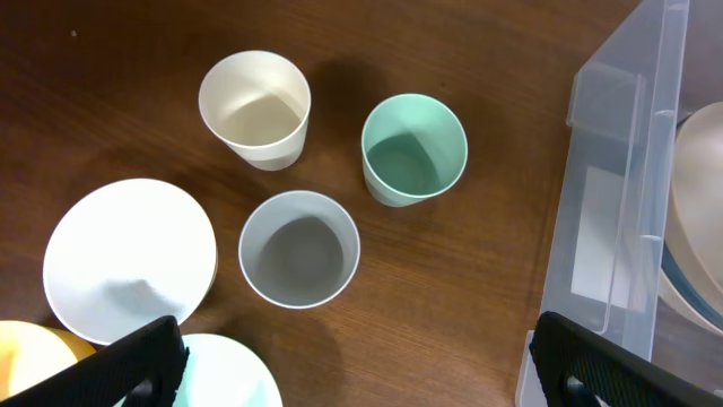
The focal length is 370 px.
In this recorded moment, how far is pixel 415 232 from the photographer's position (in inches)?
13.22

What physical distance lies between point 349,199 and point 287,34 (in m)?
0.18

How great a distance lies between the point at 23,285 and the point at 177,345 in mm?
316

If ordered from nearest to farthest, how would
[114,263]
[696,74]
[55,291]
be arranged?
[55,291] < [114,263] < [696,74]

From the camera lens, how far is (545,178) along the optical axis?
0.36m

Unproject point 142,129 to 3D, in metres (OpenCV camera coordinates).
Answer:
(-0.205, -0.070, 0.340)

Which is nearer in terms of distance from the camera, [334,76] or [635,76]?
[635,76]

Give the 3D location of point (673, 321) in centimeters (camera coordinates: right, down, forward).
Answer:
(28.5, 10.7, 33.2)

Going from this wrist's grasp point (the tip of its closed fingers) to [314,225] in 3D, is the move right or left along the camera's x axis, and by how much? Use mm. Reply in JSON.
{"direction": "left", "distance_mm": 41}

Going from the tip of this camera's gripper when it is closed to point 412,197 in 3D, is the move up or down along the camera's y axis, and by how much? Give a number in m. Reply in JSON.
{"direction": "up", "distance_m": 0.039}

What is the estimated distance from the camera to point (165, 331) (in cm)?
8.7

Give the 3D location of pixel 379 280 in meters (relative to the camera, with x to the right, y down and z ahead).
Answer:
(0.014, 0.067, 0.324)

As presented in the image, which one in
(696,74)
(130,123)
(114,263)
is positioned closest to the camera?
(114,263)

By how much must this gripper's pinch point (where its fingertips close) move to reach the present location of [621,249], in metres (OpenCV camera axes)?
(0.161, -0.006, 0.130)

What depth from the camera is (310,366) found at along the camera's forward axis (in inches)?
11.95

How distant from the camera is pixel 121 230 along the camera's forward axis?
0.30m

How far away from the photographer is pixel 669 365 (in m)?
0.32

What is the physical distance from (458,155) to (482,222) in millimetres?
95

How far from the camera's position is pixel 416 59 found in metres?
0.38

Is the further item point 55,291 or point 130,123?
point 130,123

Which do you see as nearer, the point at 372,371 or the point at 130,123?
the point at 372,371

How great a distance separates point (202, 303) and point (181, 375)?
23.5cm

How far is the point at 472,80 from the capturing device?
0.38 metres

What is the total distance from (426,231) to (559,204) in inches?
5.30

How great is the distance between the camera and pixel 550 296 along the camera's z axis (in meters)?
0.33

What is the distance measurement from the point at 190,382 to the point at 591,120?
0.41 m

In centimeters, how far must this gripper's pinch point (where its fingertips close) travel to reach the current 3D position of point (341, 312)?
22.8
